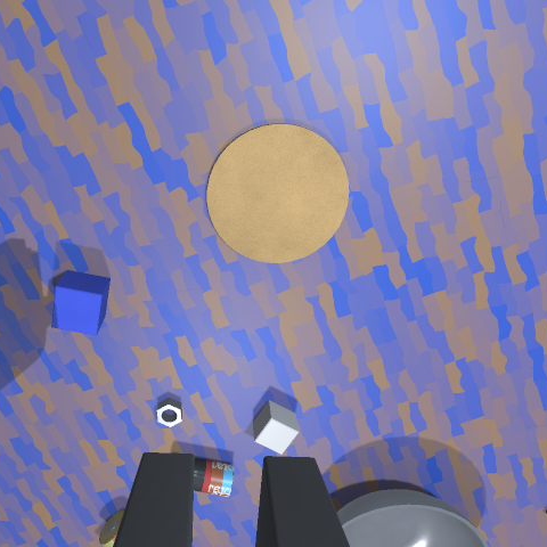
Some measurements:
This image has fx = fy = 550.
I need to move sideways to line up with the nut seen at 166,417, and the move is 3.8 centimetres to the left.
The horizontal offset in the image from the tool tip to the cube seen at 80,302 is 9.3 centimetres to the left.
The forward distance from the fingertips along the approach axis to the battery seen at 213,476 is 28.6 centimetres.
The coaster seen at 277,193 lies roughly 32.1 centimetres from the fingertips.
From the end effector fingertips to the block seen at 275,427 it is 36.3 centimetres.
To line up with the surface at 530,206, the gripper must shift right.
